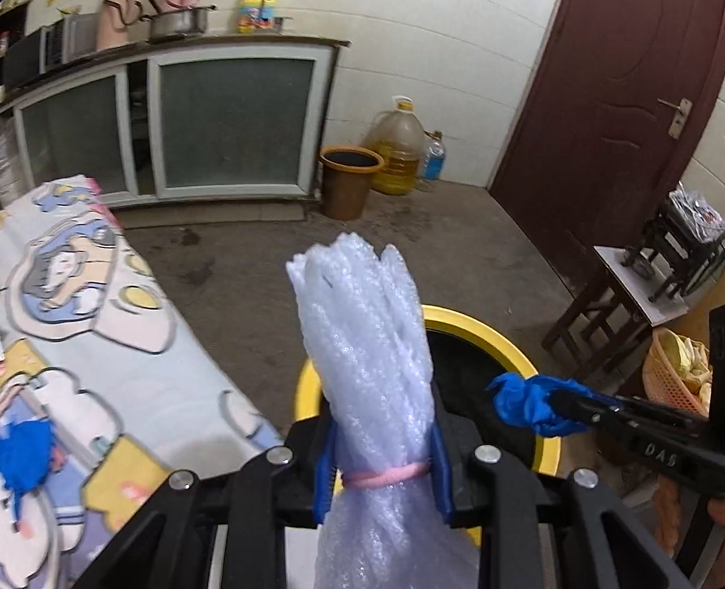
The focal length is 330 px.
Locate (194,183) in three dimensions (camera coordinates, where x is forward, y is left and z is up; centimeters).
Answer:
(110.5, 65.3, 43.4)

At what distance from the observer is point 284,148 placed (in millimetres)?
1099

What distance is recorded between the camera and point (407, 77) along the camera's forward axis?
1.44 metres

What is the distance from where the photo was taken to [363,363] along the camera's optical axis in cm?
9.4

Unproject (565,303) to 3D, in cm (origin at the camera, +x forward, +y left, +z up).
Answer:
(131.6, -93.6, -3.0)

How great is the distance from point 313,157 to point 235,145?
0.965ft

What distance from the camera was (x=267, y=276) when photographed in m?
1.09

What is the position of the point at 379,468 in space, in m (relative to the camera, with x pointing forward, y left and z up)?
(0.087, -0.004, -0.051)

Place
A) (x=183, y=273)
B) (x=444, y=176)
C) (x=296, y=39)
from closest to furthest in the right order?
(x=296, y=39), (x=183, y=273), (x=444, y=176)

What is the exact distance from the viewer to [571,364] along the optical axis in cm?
104.6

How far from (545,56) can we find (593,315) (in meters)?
1.47

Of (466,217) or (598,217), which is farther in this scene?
(466,217)

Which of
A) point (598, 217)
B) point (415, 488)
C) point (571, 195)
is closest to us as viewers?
point (415, 488)

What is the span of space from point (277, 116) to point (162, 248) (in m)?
0.65

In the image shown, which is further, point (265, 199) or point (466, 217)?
point (466, 217)

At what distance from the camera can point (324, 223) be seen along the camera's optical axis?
136.9 centimetres

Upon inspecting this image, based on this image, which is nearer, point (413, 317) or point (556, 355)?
point (413, 317)

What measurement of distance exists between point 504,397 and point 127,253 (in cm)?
43.8

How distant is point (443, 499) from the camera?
0.217 ft

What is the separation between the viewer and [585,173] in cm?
123.1

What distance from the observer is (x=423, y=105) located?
156.5 centimetres

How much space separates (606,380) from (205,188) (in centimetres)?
173.1
